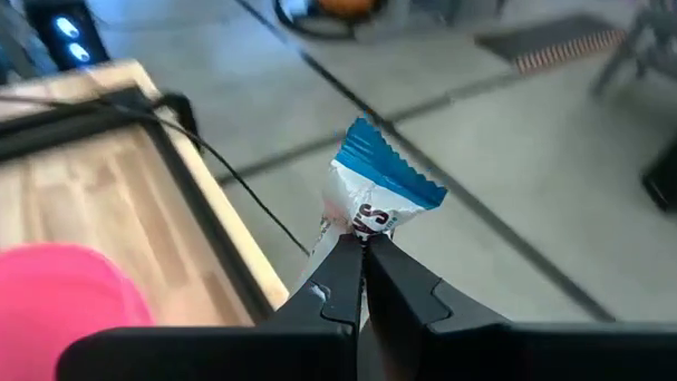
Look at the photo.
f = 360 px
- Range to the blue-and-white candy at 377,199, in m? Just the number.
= 0.100
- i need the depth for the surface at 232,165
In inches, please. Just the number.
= 66.8
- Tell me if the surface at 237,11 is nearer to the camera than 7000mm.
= yes
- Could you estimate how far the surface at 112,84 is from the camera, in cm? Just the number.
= 58.1
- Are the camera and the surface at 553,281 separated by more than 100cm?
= yes
